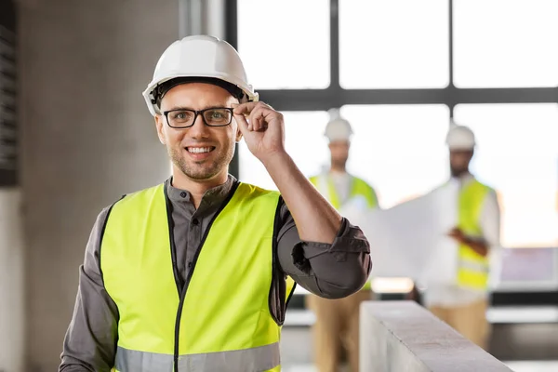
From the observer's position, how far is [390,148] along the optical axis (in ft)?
16.4

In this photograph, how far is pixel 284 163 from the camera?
1.34 metres

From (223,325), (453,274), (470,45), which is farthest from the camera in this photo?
(470,45)

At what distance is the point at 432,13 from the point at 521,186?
4.64ft

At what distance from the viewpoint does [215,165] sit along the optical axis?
57.4 inches

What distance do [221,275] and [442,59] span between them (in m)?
3.98

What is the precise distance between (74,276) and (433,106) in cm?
274

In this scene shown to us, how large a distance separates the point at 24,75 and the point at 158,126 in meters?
2.92

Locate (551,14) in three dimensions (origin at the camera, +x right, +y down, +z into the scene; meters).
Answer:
(1.97, -1.24, 5.00)

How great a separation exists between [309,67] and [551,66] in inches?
69.7

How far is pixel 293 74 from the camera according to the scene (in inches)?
198

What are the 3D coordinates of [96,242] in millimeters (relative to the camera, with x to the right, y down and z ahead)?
(-389, 120, 1470)

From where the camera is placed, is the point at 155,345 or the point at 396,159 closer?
the point at 155,345

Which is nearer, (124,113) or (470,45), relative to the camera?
(124,113)

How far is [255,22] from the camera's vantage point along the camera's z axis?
5.06 m

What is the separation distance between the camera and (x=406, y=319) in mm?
2148

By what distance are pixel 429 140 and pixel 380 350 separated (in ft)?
10.2

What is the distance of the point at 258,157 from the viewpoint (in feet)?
4.51

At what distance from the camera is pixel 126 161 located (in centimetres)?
424

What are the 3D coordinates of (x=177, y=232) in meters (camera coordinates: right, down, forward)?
(-0.22, 0.10, 1.48)

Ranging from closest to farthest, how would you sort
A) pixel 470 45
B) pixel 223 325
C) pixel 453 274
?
pixel 223 325 < pixel 453 274 < pixel 470 45

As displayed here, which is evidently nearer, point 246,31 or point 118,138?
point 118,138

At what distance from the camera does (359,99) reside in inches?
196
